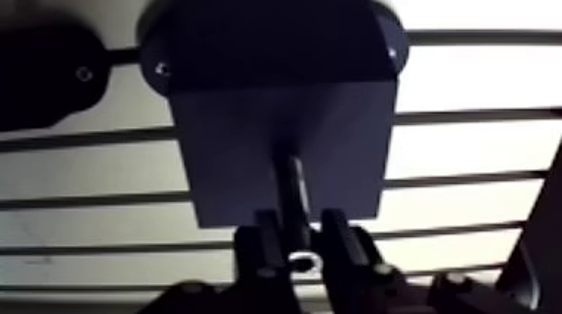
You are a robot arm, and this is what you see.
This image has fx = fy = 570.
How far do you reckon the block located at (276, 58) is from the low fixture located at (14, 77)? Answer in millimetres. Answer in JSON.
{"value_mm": 127}
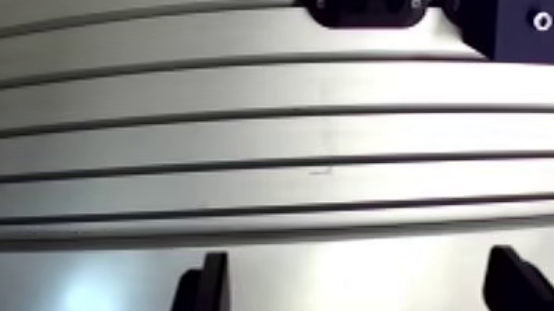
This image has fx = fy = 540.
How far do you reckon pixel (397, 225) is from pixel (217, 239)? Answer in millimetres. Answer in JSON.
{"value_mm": 183}
